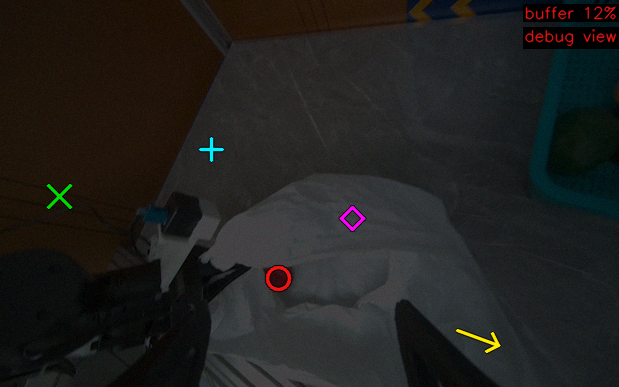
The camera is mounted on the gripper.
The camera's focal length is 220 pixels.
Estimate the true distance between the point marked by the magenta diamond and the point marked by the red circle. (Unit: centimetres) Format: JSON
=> {"value_cm": 26.8}
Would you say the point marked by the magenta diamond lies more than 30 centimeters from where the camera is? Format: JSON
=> {"value": false}
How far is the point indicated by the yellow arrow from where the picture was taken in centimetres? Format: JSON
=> {"value_cm": 28.2}
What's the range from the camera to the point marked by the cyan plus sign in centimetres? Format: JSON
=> {"value_cm": 63.0}
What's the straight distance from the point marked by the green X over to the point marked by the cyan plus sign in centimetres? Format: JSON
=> {"value_cm": 36.5}
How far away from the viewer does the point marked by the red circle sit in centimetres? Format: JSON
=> {"value_cm": 39.9}
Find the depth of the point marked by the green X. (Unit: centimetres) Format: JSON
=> {"value_cm": 52.4}
